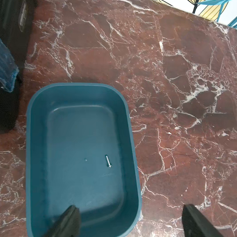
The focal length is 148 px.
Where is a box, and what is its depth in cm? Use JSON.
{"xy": [35, 141], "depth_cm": 23.9}
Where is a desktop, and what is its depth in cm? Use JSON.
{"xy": [172, 63], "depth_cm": 43.1}
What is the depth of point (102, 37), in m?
0.382
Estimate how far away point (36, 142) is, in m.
0.244
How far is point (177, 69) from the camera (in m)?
0.431
